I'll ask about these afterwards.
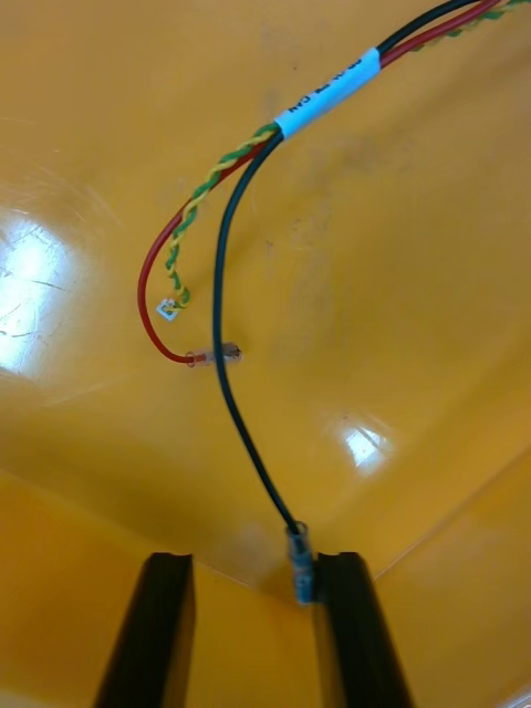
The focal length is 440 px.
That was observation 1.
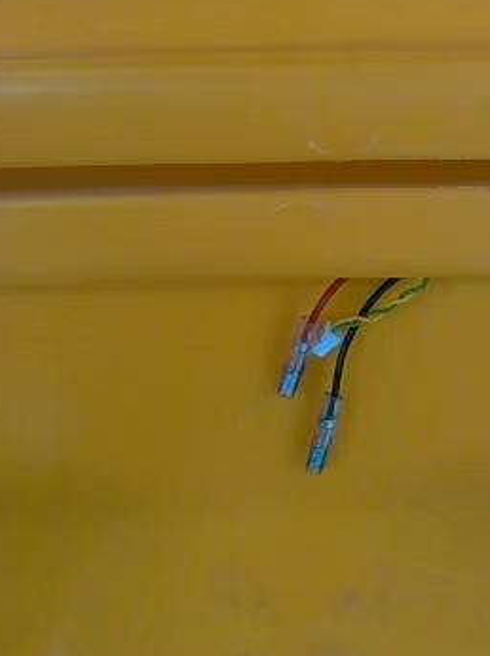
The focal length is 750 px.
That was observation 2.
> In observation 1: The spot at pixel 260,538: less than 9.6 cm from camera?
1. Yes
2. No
2
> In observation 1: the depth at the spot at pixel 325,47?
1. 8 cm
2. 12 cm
2
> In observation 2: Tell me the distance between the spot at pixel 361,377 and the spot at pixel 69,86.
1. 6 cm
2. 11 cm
2
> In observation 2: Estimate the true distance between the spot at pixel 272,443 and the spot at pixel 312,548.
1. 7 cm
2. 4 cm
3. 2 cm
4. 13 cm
2
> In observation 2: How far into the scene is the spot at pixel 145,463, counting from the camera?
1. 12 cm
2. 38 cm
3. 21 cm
3
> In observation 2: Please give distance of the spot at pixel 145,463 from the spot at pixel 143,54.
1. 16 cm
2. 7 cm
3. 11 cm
3
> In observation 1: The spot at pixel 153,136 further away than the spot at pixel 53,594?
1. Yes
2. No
2
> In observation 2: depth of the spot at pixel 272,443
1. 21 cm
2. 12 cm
1
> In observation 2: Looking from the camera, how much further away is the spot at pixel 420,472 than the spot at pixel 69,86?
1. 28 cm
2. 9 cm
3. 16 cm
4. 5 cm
2
